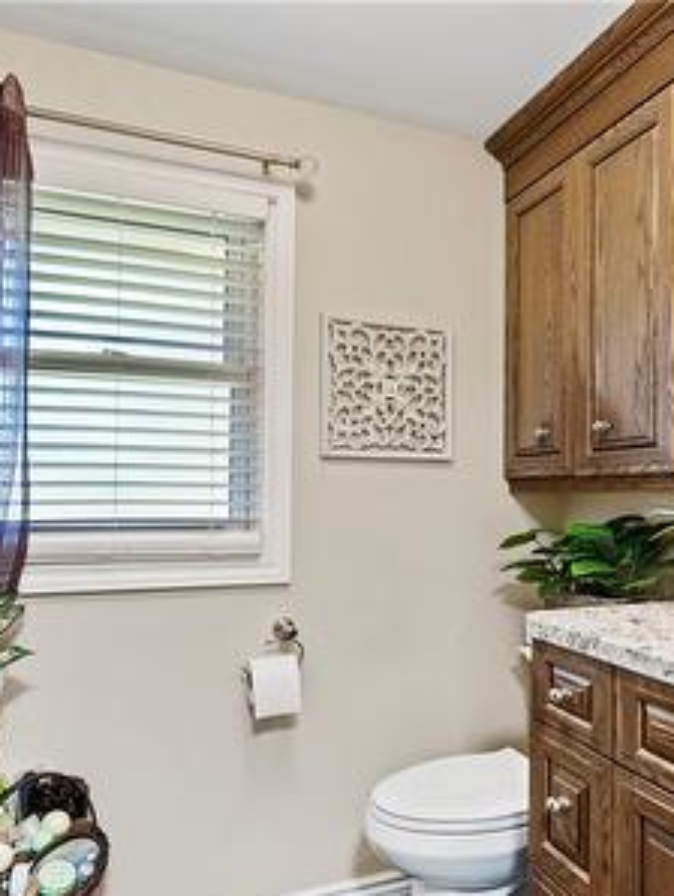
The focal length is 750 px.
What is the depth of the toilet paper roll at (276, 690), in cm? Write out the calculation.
Edge pixels: (273, 652), (273, 719)
Actual size ≈ 18.0 cm
Size in the image = 719 - 652 = 67 px
Distance = focal length · actual size / size in the image = 750 · 18.0 / 67 = 201.5 cm
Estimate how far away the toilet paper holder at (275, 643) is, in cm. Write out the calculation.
Edge pixels: (244, 662), (303, 662)
Actual size ≈ 16.7 cm
Size in the image = 303 - 244 = 59 px
Distance = focal length · actual size / size in the image = 750 · 16.7 / 59 = 212.3 cm
